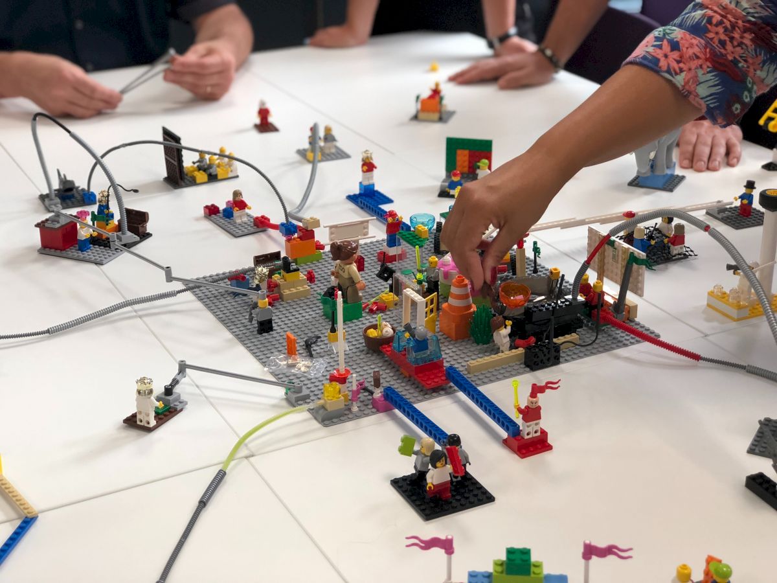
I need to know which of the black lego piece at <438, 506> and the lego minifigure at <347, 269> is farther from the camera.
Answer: lego minifigure
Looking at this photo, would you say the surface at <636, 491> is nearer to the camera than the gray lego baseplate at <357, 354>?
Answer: Yep.
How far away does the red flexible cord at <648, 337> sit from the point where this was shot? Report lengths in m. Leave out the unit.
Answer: 1.58
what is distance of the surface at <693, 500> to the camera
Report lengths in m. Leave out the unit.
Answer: 1.35
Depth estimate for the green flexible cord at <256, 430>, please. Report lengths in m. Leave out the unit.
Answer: 1.45
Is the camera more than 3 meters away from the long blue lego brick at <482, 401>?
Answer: Nope.
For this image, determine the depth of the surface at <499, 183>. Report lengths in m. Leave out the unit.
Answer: 1.43
